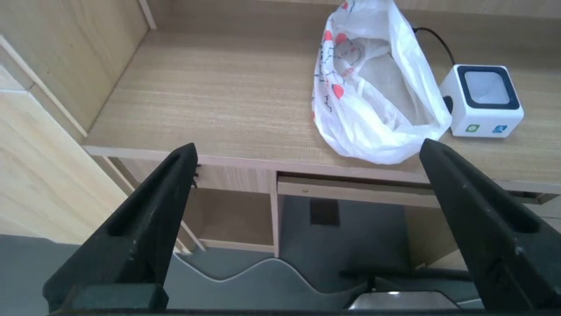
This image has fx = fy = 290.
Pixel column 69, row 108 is 4.9 centimetres above the tabletop.
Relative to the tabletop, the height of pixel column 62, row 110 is 5.2 centimetres.
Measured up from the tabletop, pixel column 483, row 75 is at 6.4 centimetres.
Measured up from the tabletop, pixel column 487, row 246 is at 29.2 centimetres.
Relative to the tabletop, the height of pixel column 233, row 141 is 0.0 centimetres.
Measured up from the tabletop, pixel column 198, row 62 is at 0.0 centimetres.
